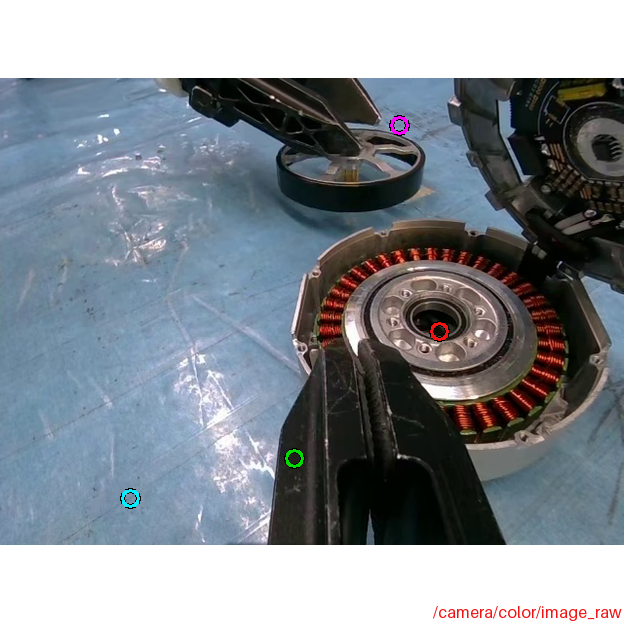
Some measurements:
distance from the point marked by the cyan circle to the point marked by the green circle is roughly 91 millimetres
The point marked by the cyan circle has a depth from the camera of 124 millimetres.
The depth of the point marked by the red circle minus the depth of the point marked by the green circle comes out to 69 millimetres.
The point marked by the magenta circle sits 300 millimetres from the camera.
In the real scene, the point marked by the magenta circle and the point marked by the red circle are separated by 231 millimetres, point to point.
